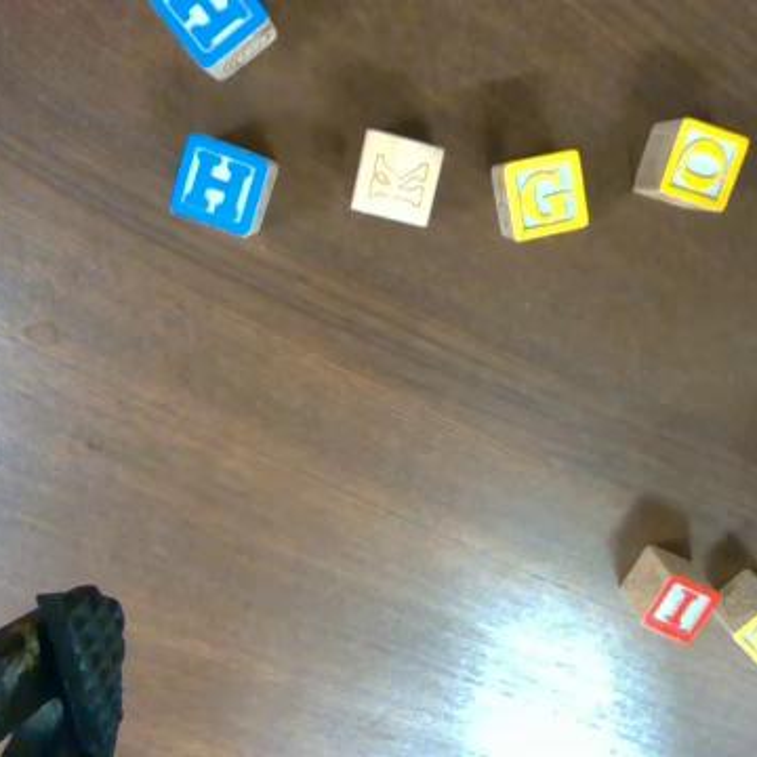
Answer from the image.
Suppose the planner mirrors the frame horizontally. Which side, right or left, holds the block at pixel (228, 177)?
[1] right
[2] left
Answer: 1
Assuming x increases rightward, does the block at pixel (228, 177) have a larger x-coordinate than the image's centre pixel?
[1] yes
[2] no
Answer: 2
